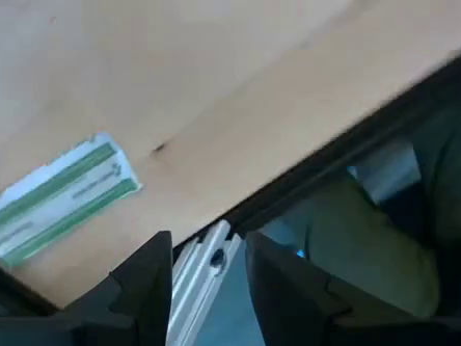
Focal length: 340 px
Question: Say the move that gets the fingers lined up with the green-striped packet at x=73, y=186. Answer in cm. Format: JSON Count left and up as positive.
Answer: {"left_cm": 6.5, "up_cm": 0.0}

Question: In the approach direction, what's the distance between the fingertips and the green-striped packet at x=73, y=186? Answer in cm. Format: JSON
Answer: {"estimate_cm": 6.0}

